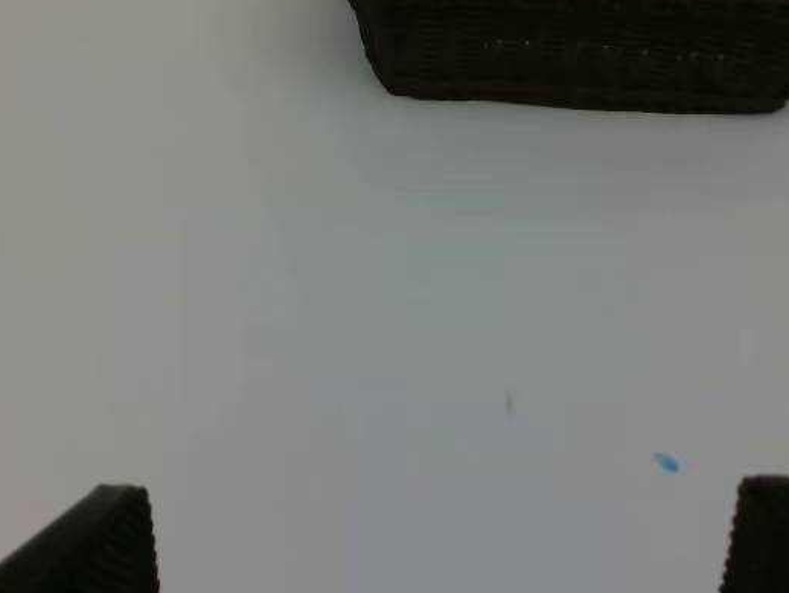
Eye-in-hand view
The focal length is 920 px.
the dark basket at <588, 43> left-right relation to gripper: right
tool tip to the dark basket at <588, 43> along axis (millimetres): 391
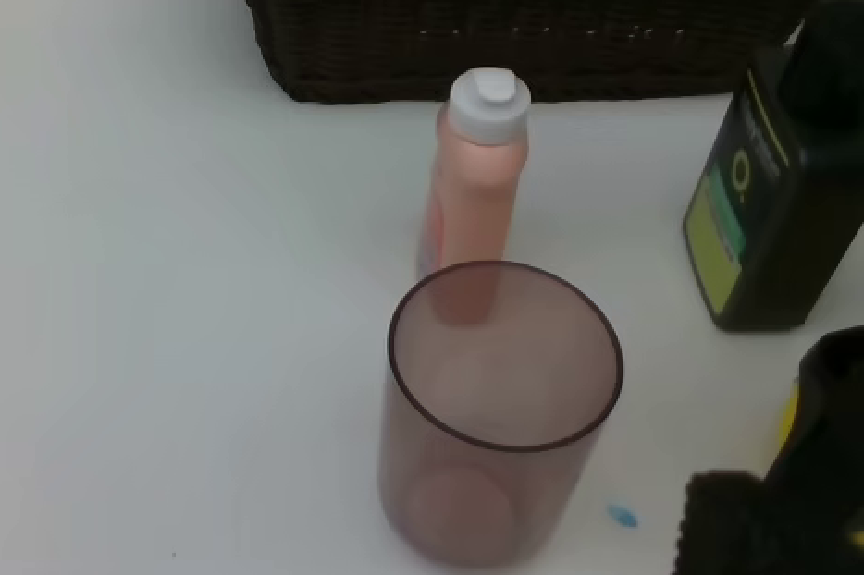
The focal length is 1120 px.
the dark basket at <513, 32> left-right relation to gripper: right
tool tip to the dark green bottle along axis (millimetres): 277
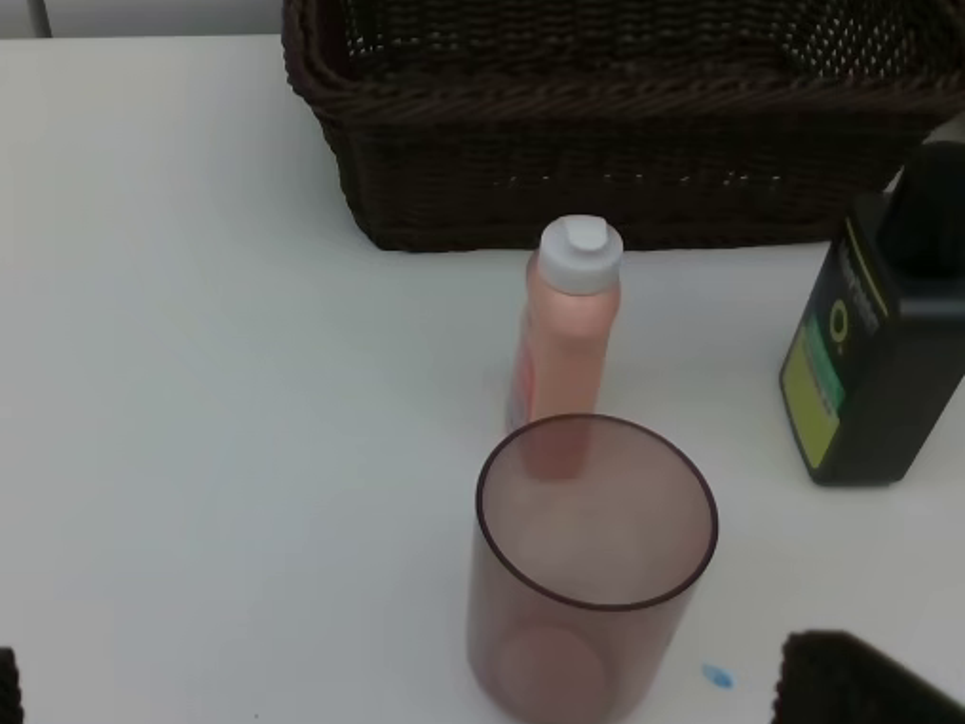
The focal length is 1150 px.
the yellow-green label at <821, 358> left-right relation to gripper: right
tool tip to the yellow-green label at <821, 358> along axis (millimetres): 312
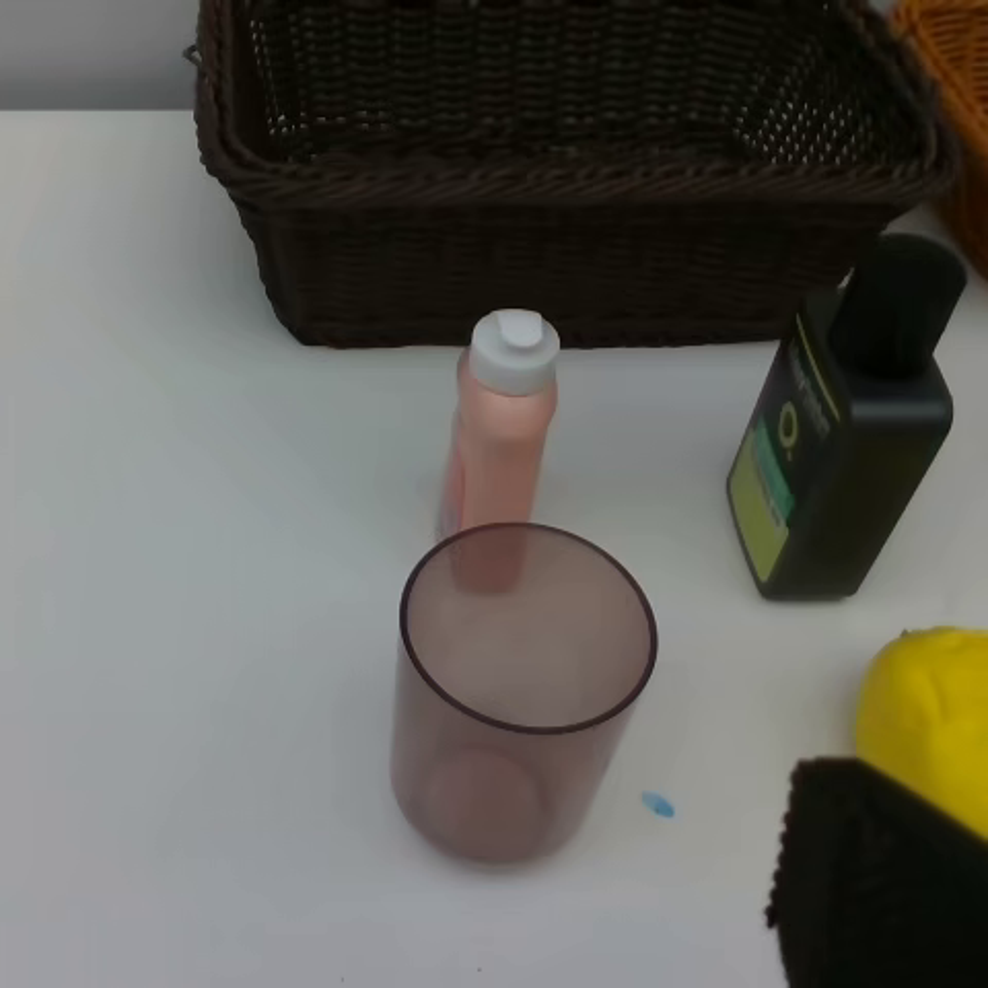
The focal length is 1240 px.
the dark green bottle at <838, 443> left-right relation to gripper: right
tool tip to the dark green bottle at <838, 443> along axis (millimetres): 273
